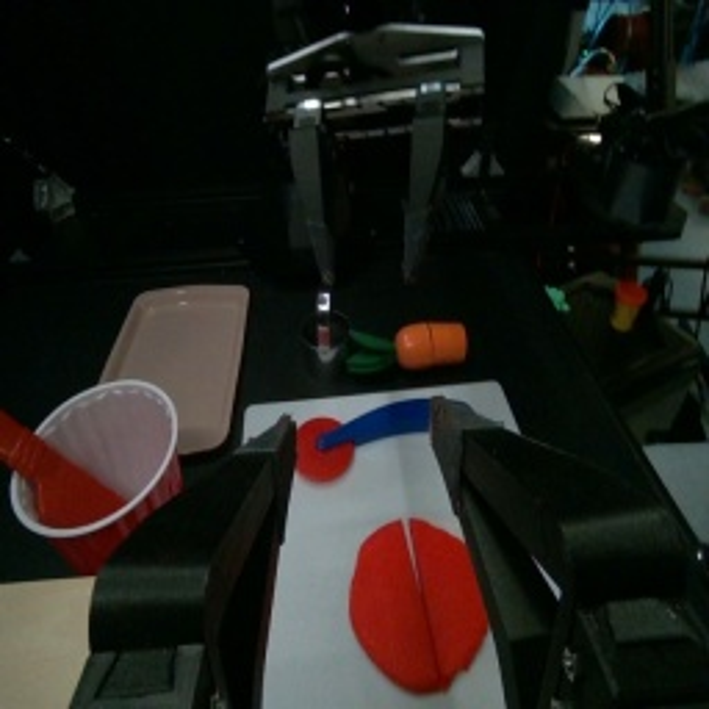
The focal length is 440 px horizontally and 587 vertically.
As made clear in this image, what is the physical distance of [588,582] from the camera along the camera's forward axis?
0.07 meters

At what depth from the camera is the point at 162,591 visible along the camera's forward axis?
70 millimetres

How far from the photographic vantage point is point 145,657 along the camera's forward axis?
0.07m

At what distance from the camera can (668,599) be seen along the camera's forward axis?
2.84 inches

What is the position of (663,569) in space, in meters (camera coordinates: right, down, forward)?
(0.051, 0.027, 0.072)

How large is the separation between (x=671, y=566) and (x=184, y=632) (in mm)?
81

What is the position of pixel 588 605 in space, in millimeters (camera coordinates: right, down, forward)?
(39, 31, 72)

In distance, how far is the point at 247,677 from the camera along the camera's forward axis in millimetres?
98

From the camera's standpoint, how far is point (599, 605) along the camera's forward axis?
0.07 metres

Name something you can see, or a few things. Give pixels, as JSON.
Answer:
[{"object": "orange carrot-shaped toy", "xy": [430, 344]}]

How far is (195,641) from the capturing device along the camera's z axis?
0.226 feet

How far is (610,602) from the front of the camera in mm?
72
